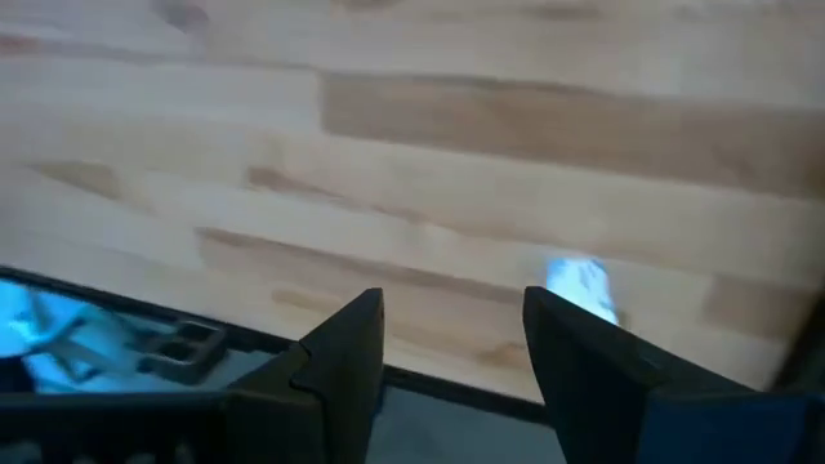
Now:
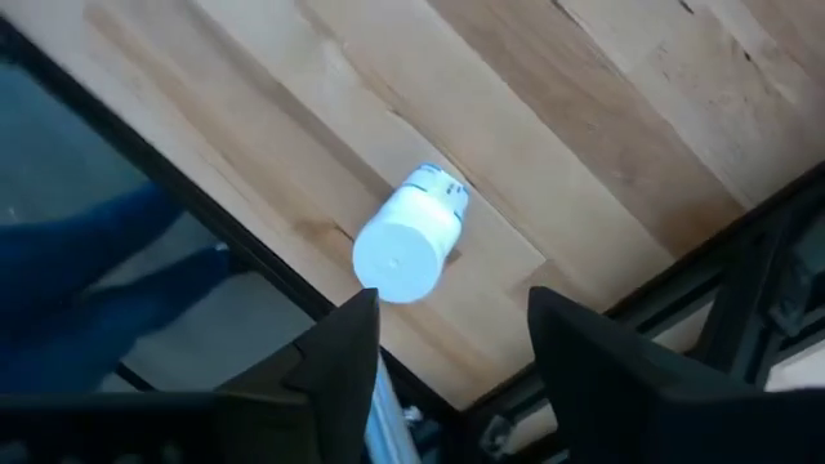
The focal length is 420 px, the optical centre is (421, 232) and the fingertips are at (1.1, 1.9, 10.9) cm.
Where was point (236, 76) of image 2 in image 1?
[378, 280]
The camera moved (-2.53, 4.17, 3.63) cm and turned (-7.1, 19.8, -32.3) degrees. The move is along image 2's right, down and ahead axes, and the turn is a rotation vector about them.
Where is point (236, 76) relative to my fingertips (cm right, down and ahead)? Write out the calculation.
Match in image 1: (378, 280)
Lens distortion: small
Without the rotation = (378, 280) rotated by (7.1, -19.8, 32.3) degrees = (221, 156)
Disparity in y = 156 − 76 = 80 px
Pixels from centre = 156 − 232 = -76 px
Depth = (focal length × move down − pixels from centre × move ahead) / disparity = (420 × 4.17 − (-76) × 3.63) / 80 = (1751.4 − (-275.88)) / 80 = 2027.28 / 80 = 25.3 cm
Right of the camera ≈ -11.3 cm
Down from the camera ≈ -9.6 cm
Offset = (right, down, depth) − fingertips = (-11.3, -9.6, 25.3) − (1.1, 1.9, 10.9) = (-12.4, -11.5, 14.4) cm
Would closing now pinch that exact spot? no
